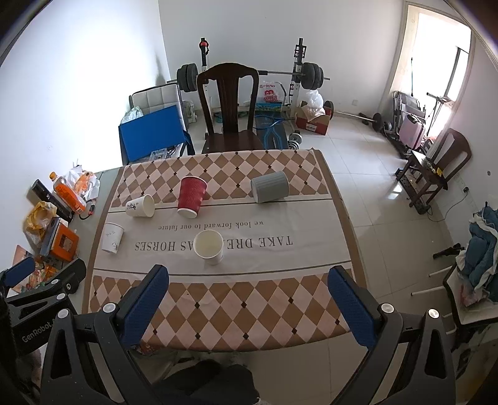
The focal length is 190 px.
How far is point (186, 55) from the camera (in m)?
1.607
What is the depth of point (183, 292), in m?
0.461
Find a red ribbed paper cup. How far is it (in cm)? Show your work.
Pixel: (191, 196)
Edges: (188, 217), (195, 176)
Span in pixels = √((195 - 188)² + (217 - 176)²) = 42 px
Real span ≈ 12.8 cm
Distance from the camera = focal length · real span / span in pixels = 190 · 12.8 / 42 = 57.9 cm
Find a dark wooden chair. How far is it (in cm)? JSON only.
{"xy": [228, 103], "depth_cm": 119.5}
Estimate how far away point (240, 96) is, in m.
2.014
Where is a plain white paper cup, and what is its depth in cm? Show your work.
Pixel: (209, 246)
Edges: (192, 242), (223, 248)
Span in pixels = √((223 - 192)² + (248 - 242)²) = 32 px
Real span ≈ 7.8 cm
Distance from the camera = focal length · real span / span in pixels = 190 · 7.8 / 32 = 46.3 cm
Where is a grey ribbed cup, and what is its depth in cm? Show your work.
Pixel: (270, 186)
Edges: (267, 174), (273, 200)
Span in pixels = √((273 - 267)² + (200 - 174)²) = 27 px
Real span ≈ 8.2 cm
Distance from the camera = focal length · real span / span in pixels = 190 · 8.2 / 27 = 57.7 cm
